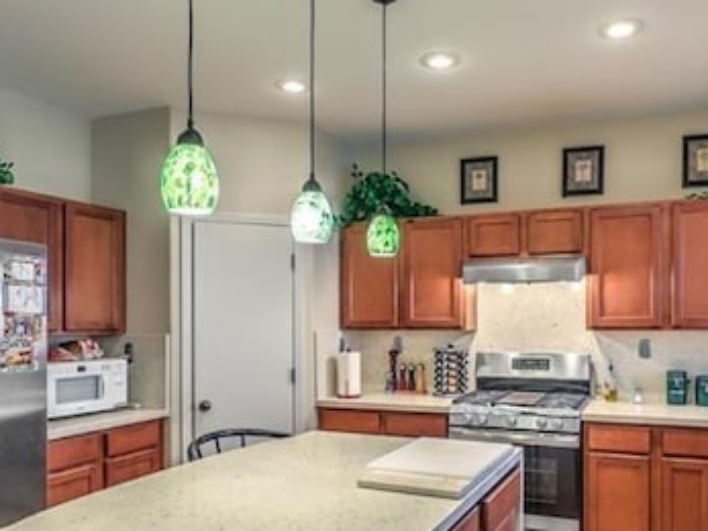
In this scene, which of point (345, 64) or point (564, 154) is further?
point (564, 154)

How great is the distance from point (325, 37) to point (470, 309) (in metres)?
2.09

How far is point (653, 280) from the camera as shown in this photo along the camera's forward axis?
358cm

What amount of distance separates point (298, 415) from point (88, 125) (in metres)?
2.34

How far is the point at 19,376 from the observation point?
9.59 ft

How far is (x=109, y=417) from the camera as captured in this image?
3.61 metres

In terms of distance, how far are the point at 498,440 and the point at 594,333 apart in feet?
3.36

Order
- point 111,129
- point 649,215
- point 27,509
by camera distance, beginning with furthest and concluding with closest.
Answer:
point 111,129 > point 649,215 > point 27,509

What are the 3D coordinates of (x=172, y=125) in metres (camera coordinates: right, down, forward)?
(-1.10, -0.85, 4.02)

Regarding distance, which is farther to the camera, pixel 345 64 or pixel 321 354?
pixel 321 354

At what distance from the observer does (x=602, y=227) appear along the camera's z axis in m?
3.74

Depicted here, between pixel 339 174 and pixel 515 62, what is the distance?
183cm

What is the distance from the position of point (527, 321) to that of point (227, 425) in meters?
2.09

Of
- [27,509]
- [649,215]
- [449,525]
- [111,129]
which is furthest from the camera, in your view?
[111,129]

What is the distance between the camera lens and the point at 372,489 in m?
1.95

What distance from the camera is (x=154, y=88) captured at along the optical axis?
3.71 meters

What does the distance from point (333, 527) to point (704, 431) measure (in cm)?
246

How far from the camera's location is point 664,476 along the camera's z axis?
10.5ft

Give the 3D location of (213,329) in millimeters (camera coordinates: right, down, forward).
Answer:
(-866, 412, 3988)

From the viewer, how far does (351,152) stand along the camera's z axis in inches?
191

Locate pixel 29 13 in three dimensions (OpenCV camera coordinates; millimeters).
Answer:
(-1360, -1062, 2862)

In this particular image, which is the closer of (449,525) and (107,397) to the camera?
(449,525)

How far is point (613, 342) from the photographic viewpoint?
3926mm
